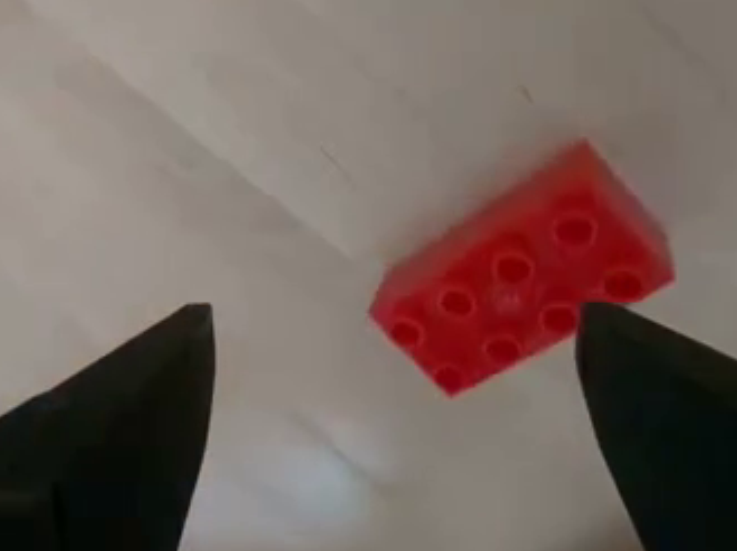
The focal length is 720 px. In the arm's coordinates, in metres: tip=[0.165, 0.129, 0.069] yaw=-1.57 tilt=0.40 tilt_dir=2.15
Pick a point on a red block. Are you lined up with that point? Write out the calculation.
Red block: pixel (561, 247)
Where the gripper would land: (473, 133)
Offset right in the picture ~ 0.023 m
Offset up in the picture ~ -0.011 m
Picture right, in the arm's axes = (cos(yaw), sin(yaw)) = (cos(-1.57), sin(-1.57)) = (0.001, -1.000)
Picture up, in the arm's axes = (-sin(yaw), cos(yaw)) = (1.000, 0.001)
Move = offset right * picture right + offset up * picture up = 0.023 * (0.001, -1.000) + (-0.011) * (1.000, 0.001) = (-0.011, -0.023) m
New position = tip + move = (0.165, 0.129) + (-0.011, -0.023) = (0.154, 0.106) m
Length of the move = sqrt((-0.011)**2 + (-0.023)**2) = 0.025 m
Lined up (within 0.02 m)? 0.025 >= 0.02, so no
